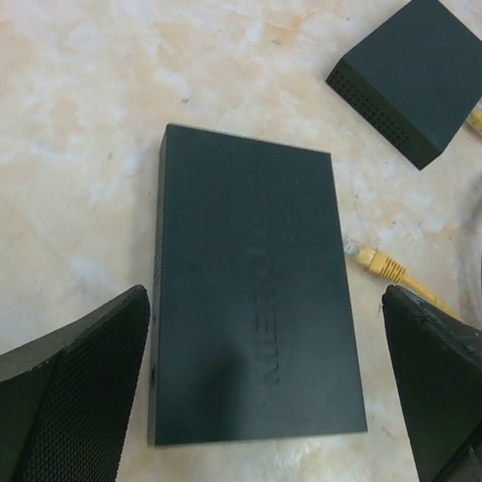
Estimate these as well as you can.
the yellow plug at pixel (368, 256) lateral offset from the fingertips (centimetres): right by 6.1
the yellow plug at pixel (368, 256) approach-axis distance ahead of gripper (centimetres): 8.2
